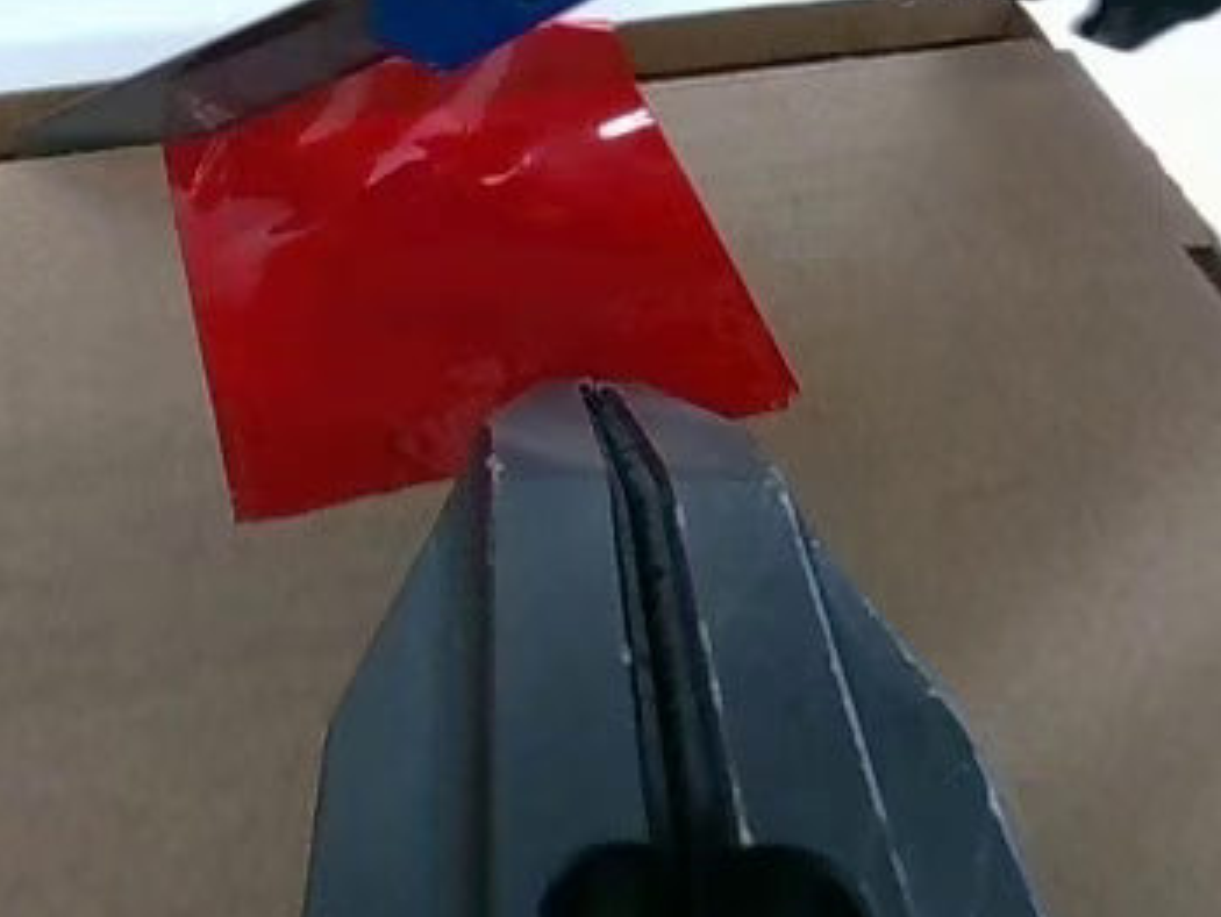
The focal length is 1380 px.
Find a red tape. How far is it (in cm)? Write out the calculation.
Location: (413, 245)
Edge pixels: (197, 318), (701, 208)
Apparent size = sqrt((701 - 197)^2 + (318 - 208)^2) = 516 px
True size: about 4.5 cm
Distance from the camera = focal length * true size / apparent size = 1380 * 4.5 / 516 = 12.0 cm
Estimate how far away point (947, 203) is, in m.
0.128
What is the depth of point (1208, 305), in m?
0.123
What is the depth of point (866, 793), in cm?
6.0
